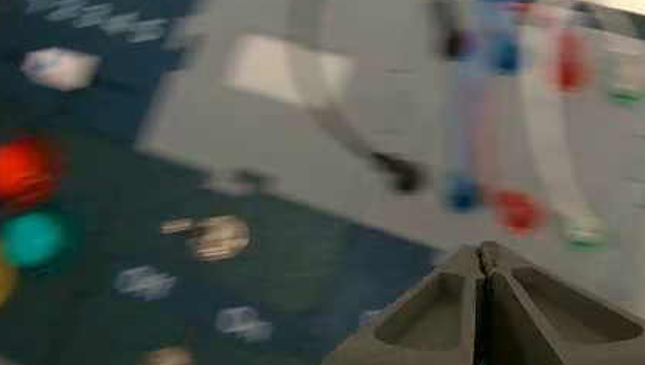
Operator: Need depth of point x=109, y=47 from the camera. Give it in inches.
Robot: 12.2 inches
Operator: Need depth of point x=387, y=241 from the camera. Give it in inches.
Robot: 9.9 inches
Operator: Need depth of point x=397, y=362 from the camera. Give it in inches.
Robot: 3.3 inches
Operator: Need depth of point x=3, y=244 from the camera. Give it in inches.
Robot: 11.9 inches
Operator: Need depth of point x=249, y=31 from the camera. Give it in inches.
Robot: 11.4 inches
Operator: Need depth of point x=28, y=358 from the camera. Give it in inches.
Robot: 11.5 inches
